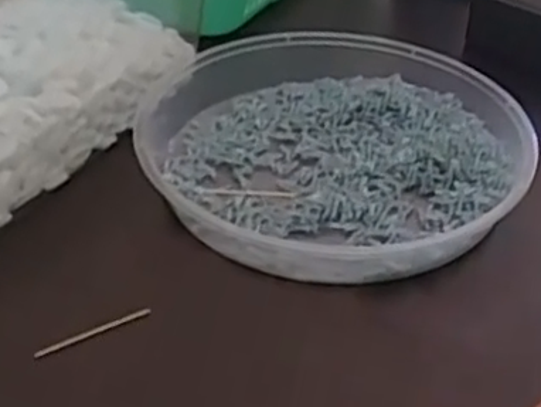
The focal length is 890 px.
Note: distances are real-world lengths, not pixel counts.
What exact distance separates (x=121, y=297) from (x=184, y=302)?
0.033 meters

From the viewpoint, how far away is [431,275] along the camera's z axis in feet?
1.541

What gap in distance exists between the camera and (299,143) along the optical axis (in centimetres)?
56.9

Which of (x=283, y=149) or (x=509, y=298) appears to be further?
(x=283, y=149)

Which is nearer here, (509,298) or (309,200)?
(509,298)

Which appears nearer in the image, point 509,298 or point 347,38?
point 509,298

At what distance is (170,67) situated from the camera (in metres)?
0.596

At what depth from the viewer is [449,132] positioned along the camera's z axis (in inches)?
22.20

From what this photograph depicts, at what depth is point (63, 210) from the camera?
514 millimetres

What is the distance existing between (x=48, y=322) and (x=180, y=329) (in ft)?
0.211

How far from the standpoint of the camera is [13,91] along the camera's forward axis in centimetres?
51.2

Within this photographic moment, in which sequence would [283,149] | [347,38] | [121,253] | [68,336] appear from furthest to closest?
[347,38] → [283,149] → [121,253] → [68,336]

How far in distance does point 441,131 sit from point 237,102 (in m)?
0.140

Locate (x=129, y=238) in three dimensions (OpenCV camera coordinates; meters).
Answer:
(-0.077, 0.019, 0.498)

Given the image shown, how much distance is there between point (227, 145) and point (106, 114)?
0.076m

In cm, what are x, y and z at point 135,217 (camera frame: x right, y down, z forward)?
(-7.6, 0.8, 50.9)

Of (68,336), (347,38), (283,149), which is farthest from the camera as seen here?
(347,38)

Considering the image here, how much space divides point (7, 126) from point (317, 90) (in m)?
0.219

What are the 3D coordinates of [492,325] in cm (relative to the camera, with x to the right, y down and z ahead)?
(11.4, 6.3, 45.3)

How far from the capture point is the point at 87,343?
43.8cm

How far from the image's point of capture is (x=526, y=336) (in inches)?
17.73

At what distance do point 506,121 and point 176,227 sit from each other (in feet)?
0.730

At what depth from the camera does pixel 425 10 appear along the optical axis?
79.4 centimetres
